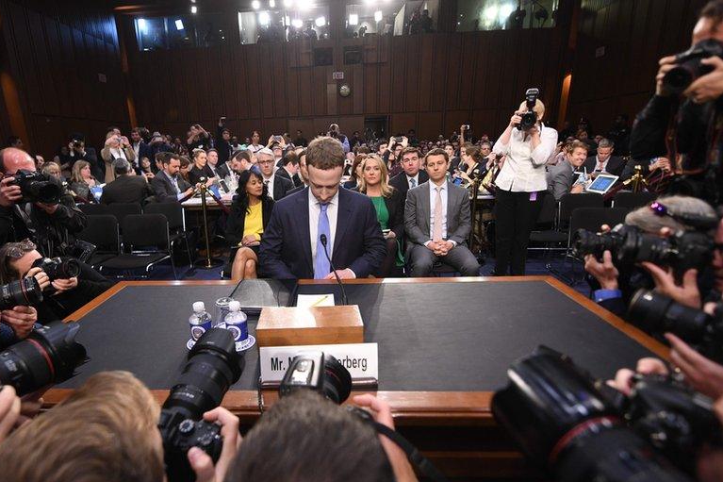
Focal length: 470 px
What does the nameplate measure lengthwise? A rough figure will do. About 0.4 m
